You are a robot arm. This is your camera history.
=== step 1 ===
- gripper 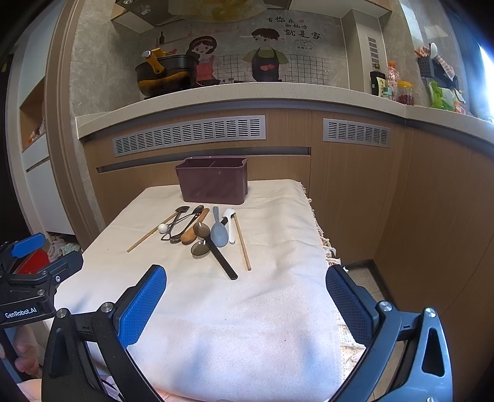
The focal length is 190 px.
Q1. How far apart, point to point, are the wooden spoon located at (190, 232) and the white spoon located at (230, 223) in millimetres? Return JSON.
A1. {"value_mm": 88}

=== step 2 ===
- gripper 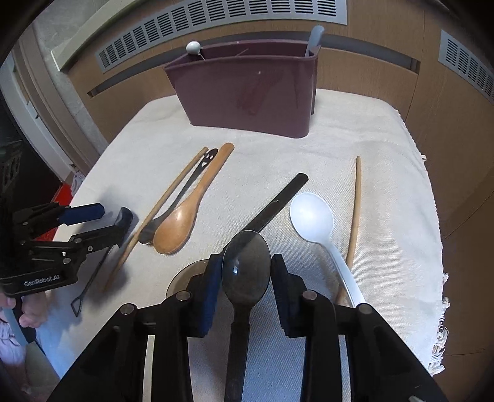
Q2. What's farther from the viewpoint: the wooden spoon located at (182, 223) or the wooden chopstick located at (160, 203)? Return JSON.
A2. {"value": "wooden chopstick"}

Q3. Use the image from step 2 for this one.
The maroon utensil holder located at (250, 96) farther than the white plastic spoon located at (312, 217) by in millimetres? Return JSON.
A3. {"value_mm": 27}

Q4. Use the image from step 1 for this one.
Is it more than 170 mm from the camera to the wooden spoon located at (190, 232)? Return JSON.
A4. {"value": true}

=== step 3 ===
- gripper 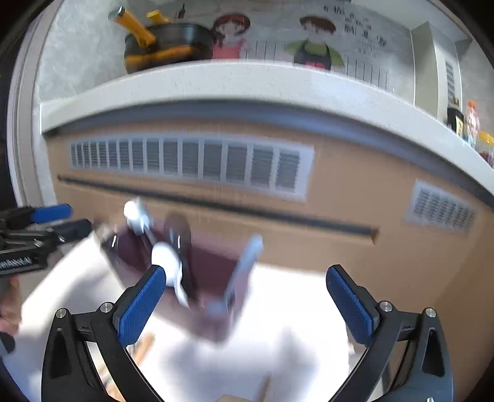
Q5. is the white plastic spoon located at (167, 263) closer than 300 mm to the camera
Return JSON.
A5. {"value": true}

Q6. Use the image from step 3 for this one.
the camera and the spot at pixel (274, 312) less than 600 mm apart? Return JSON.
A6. {"value": true}

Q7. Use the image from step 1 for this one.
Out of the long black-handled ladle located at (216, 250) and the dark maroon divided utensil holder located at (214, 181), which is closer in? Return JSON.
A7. {"value": "long black-handled ladle"}

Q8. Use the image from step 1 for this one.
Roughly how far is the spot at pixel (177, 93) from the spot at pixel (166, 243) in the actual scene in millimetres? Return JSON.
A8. {"value_mm": 451}

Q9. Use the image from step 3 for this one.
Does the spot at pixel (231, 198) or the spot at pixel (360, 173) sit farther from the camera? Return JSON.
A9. {"value": "spot at pixel (231, 198)"}

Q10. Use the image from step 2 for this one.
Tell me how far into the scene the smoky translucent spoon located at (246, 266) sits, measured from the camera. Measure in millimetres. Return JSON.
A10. {"value_mm": 119}

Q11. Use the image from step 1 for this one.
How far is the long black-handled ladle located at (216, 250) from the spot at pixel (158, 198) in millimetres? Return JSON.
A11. {"value_mm": 343}

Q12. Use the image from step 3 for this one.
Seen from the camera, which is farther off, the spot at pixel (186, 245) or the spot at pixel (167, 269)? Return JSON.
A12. {"value": "spot at pixel (186, 245)"}

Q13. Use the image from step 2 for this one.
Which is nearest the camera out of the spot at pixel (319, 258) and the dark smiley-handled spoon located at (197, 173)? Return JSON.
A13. {"value": "spot at pixel (319, 258)"}

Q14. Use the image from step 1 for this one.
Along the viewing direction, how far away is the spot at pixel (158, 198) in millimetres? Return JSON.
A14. {"value_mm": 560}

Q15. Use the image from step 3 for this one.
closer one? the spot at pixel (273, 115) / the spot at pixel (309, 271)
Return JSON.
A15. {"value": "spot at pixel (273, 115)"}

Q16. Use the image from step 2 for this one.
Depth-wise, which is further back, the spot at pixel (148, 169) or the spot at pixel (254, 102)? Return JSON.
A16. {"value": "spot at pixel (148, 169)"}

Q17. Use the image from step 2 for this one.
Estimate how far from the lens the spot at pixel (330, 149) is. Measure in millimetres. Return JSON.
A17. {"value_mm": 193}

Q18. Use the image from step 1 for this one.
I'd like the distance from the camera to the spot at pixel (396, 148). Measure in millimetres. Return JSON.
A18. {"value_mm": 539}

